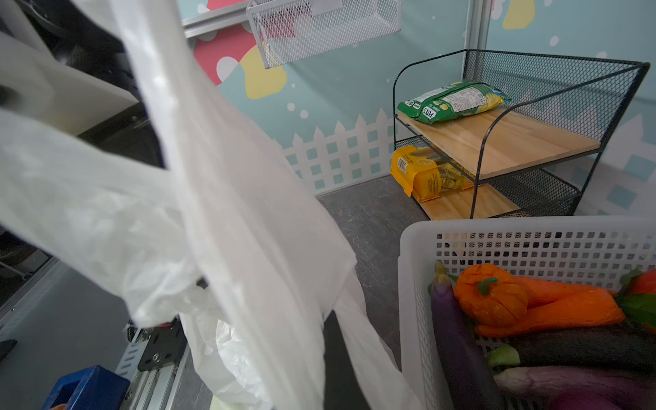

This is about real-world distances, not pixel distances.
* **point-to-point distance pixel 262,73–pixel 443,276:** 53.9 centimetres
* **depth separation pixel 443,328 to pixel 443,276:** 4.6 centimetres
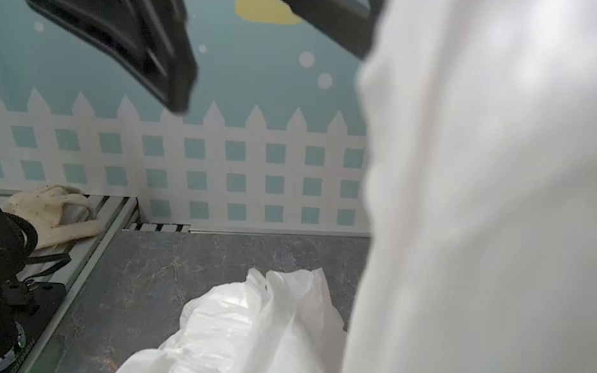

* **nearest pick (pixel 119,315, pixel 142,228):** Pixel 119,315
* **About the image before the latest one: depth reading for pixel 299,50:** 41.0 centimetres
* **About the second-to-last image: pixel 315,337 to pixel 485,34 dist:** 72.5 centimetres
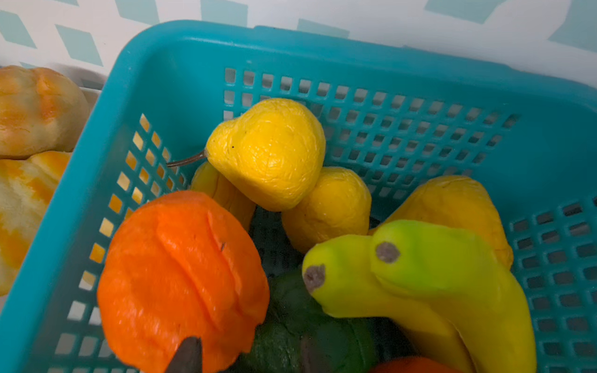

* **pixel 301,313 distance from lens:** 14.4 centimetres
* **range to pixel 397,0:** 16.9 centimetres
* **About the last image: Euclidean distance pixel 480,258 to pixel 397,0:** 12.3 centimetres
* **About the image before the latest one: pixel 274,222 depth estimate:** 72.1 centimetres
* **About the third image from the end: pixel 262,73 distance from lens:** 54.5 centimetres
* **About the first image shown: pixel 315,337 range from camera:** 7.4 centimetres
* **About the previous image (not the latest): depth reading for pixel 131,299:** 50.5 centimetres
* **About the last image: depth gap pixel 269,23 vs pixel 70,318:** 8.3 centimetres
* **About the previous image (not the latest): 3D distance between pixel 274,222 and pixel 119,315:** 29.6 centimetres
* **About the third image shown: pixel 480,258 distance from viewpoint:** 12.4 centimetres
